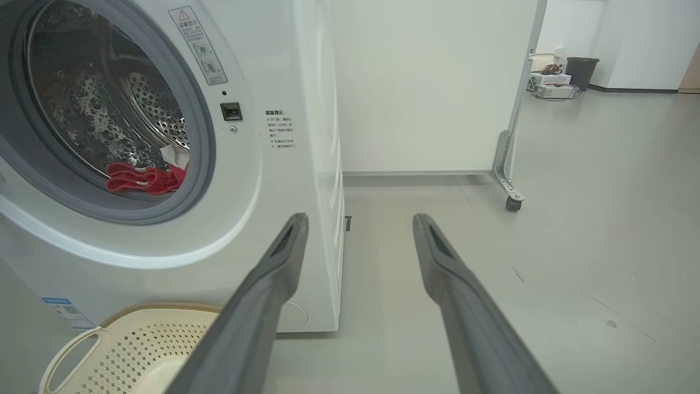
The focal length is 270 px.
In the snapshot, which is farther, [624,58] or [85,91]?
[624,58]

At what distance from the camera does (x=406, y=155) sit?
0.927 metres

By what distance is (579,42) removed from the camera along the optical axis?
91.77 inches

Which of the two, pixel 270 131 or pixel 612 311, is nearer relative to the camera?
pixel 270 131

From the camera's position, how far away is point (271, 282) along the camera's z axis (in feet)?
0.237

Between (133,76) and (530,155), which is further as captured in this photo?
(530,155)

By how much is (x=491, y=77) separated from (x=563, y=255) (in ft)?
1.718

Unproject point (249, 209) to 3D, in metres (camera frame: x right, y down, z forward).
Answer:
(-0.130, 0.020, 0.356)

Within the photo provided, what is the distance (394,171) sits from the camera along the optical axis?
3.163ft

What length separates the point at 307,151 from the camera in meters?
0.304

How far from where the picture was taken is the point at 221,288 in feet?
1.404

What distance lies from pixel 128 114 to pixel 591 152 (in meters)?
1.730

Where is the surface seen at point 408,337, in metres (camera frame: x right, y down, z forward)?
(0.116, 0.273, 0.514)

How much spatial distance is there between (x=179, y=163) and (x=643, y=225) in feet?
3.979

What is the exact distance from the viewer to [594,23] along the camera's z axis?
88.05 inches

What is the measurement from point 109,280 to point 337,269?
14.85 inches

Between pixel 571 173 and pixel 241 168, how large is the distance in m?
1.250

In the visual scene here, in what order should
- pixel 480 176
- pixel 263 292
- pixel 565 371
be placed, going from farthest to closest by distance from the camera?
pixel 480 176
pixel 565 371
pixel 263 292

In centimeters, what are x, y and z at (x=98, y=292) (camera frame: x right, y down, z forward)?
(-42.0, 16.5, 43.8)

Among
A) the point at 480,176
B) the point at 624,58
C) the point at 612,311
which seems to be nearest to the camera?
the point at 612,311

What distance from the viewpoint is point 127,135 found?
55.3 centimetres

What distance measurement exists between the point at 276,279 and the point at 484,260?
0.722 m

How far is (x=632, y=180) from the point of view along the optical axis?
0.983 meters
